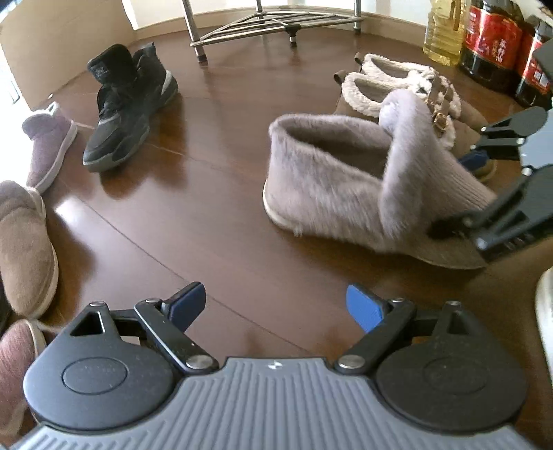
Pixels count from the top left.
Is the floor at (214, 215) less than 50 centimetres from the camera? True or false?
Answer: True
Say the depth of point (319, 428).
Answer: 3.9 centimetres
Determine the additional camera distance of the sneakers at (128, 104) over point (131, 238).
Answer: 7.1 centimetres
